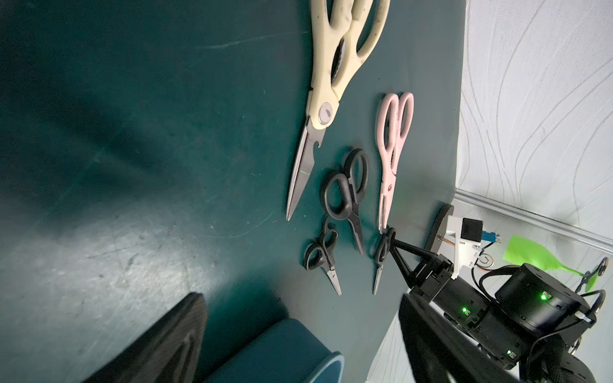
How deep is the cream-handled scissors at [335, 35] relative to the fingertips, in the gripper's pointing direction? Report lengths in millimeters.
Only counting the approach direction, the cream-handled scissors at [335, 35] is forward of the fingertip plane by 109 millimeters.
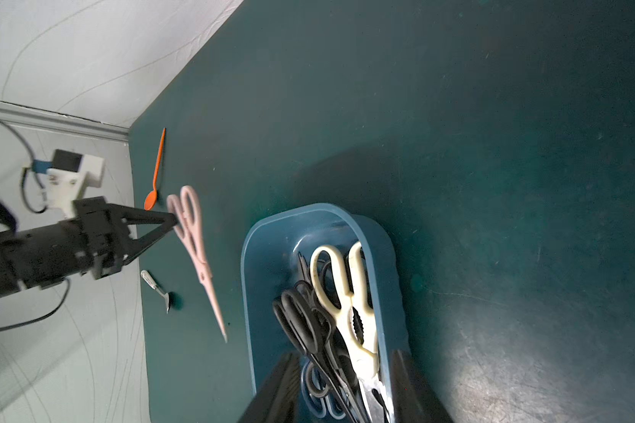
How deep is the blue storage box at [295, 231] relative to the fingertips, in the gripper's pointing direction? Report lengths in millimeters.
Only counting the approach direction, the blue storage box at [295, 231] is forward of the fingertip plane by 196 millimeters.
